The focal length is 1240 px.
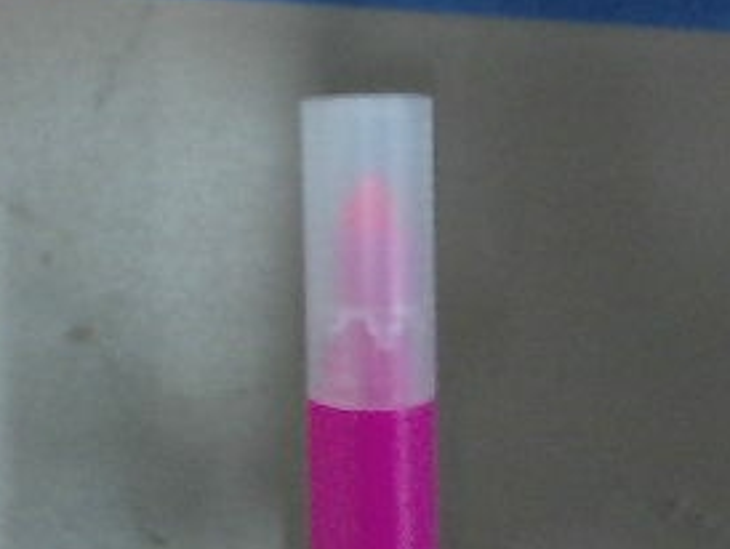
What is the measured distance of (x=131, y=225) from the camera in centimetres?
17.4

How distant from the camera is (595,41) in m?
0.18

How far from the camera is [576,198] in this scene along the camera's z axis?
178mm

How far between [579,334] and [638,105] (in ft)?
0.11

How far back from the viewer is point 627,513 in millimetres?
184

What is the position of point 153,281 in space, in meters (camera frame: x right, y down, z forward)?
(-0.030, 0.001, 0.175)

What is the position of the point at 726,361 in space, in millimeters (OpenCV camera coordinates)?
(52, 12, 182)

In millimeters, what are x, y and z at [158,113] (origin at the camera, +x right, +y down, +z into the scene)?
(-29, -23, 173)

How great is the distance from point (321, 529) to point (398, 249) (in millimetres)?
35

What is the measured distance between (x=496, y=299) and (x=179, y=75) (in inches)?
2.18

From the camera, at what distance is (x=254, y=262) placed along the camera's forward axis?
17.6cm

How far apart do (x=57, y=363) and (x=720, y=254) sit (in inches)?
3.79

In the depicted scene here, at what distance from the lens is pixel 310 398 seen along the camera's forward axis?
0.15 meters

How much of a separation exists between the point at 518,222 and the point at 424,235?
0.101 feet

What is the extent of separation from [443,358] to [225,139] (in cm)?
4.4

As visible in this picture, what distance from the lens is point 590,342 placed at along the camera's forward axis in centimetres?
18.1

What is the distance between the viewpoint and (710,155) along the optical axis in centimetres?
17.9

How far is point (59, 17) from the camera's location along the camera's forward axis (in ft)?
0.56
